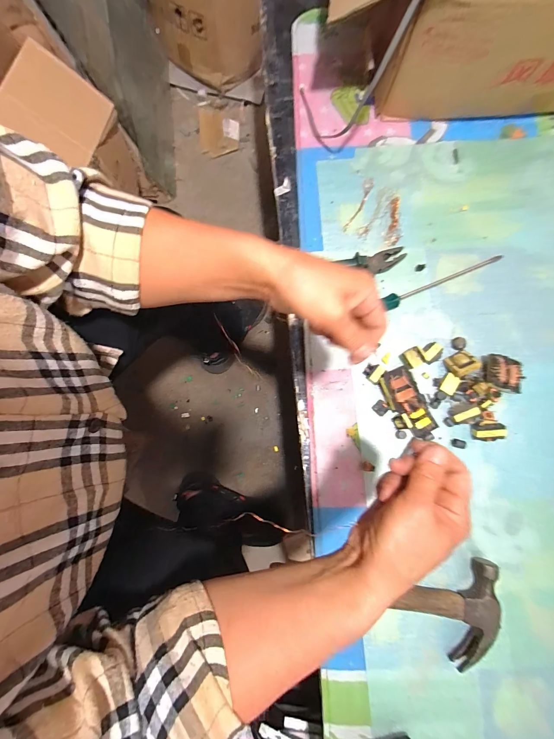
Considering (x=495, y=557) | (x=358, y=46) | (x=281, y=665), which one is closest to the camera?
(x=281, y=665)

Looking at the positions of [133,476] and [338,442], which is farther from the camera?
[133,476]

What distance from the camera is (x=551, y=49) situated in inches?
16.68

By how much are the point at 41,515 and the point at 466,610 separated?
50.0 centimetres

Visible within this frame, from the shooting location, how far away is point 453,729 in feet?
1.25

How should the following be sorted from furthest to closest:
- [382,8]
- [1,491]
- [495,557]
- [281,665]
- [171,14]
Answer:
[171,14]
[382,8]
[495,557]
[281,665]
[1,491]

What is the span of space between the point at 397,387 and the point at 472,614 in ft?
1.01

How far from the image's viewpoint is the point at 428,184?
1.737 feet

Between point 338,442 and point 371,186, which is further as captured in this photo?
point 371,186

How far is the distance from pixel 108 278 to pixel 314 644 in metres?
0.33

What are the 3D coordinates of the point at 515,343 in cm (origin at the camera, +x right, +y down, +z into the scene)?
(38.2, -4.1, 47.5)

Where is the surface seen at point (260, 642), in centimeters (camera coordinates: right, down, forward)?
(-1.2, 19.6, 21.3)

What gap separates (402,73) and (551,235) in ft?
1.21

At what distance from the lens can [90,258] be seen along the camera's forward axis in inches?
9.76

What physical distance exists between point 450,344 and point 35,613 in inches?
21.77

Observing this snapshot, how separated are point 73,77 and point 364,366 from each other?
0.70 m

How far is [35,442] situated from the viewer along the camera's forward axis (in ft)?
0.69

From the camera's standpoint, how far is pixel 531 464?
1.459 ft

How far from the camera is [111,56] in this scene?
0.65 m

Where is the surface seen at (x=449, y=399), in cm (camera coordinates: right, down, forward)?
(26.6, 4.6, 45.7)

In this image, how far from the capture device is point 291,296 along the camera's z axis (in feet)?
0.79

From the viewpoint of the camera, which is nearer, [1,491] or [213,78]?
[1,491]

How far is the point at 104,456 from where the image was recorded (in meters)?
0.27
